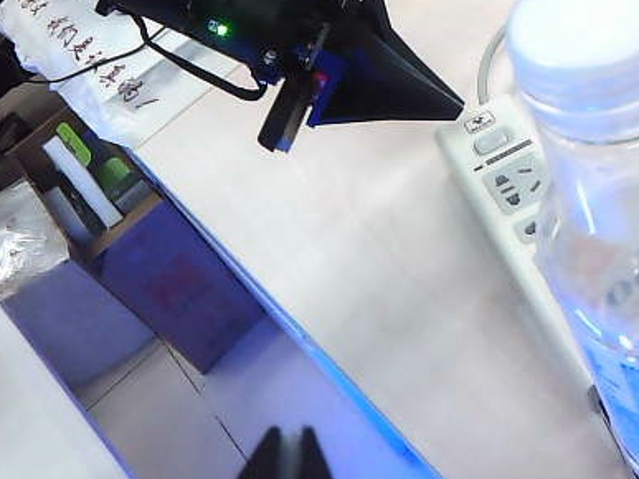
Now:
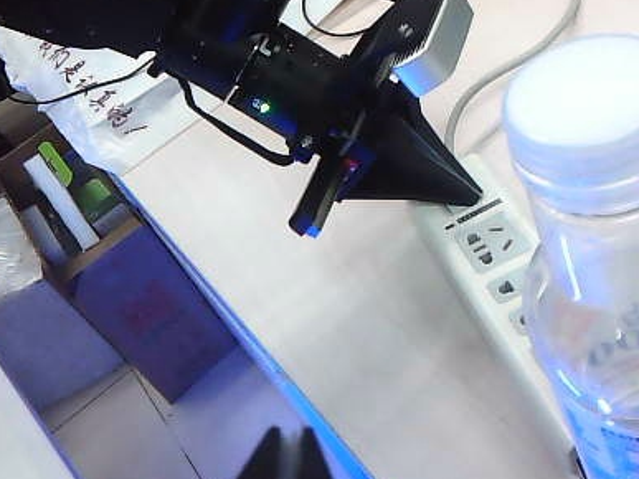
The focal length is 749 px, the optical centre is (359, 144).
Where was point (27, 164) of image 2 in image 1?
[46, 146]
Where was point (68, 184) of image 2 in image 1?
[88, 163]
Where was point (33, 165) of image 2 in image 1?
[53, 147]
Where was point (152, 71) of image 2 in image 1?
moved
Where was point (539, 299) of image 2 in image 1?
[554, 237]
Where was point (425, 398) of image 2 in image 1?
[448, 352]
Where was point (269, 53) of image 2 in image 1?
moved
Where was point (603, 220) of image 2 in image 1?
[615, 148]
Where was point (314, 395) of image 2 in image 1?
[340, 358]
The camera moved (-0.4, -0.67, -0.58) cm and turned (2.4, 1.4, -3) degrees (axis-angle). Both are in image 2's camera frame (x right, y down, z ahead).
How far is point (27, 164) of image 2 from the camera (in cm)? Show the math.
Same point in image 1: (46, 146)
Lens distortion: small
With the camera's turn undone = (46, 146) rotated by (-2.4, -1.4, 3) degrees = (24, 161)
Disparity in x = 24 - 27 = -3 px, too small to triangulate
Depth: about 129.1 cm
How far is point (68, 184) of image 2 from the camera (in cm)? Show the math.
Same point in image 1: (88, 163)
Lens distortion: small
With the camera's turn undone = (88, 163) rotated by (-2.4, -1.4, 3) degrees = (65, 180)
Disparity in y = 180 - 184 = -4 px, too small to triangulate
Depth: about 125.6 cm
